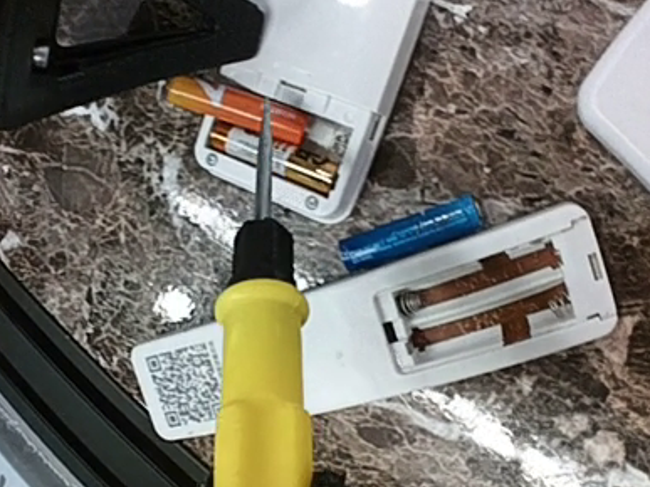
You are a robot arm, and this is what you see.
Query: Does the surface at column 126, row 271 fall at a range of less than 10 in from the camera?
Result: Yes.
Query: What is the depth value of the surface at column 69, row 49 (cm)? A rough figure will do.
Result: About 15 cm from the camera.
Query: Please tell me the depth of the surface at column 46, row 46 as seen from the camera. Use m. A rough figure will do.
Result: That's 0.12 m.
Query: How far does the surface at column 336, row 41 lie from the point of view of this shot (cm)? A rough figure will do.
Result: About 16 cm from the camera.
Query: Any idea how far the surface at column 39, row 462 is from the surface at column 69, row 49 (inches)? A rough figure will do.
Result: About 7 in.
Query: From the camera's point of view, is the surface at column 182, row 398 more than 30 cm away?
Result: No.
